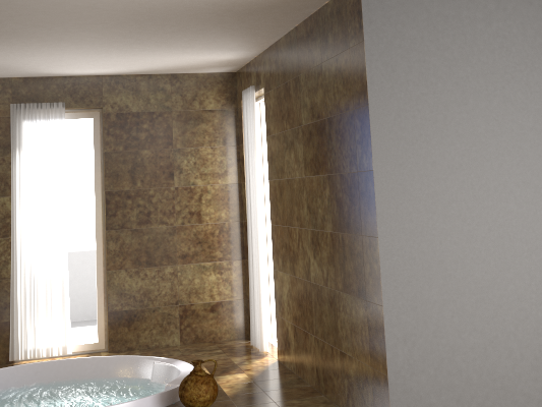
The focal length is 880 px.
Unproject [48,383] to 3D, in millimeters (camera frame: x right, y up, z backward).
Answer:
(-1595, -1256, -6740)

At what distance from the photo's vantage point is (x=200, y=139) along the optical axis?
332 inches

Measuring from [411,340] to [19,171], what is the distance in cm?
450

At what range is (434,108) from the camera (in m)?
4.86

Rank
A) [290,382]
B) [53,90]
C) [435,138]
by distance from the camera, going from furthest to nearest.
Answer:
[53,90] → [290,382] → [435,138]

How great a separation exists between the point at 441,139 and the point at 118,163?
13.6ft

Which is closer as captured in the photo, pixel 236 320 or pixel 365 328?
pixel 365 328

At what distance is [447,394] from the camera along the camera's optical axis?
4.88m

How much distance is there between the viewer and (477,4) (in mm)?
4922

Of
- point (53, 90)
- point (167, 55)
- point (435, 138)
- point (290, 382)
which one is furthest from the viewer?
point (53, 90)

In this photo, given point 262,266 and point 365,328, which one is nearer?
point 365,328

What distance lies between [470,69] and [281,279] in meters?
2.76

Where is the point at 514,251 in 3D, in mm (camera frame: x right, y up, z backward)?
(1357, -263, -4967)

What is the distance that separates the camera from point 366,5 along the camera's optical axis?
4.77 m

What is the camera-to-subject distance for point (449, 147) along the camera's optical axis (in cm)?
489

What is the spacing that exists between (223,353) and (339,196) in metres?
2.85

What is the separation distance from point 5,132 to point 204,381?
374cm

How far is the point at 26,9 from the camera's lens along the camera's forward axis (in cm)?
518

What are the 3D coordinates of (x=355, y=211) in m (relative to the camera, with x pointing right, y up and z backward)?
(0.49, -0.04, -5.14)

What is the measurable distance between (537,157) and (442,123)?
0.61 m

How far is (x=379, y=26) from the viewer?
15.7ft

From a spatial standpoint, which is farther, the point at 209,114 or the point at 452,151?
the point at 209,114

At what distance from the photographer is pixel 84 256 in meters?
10.7
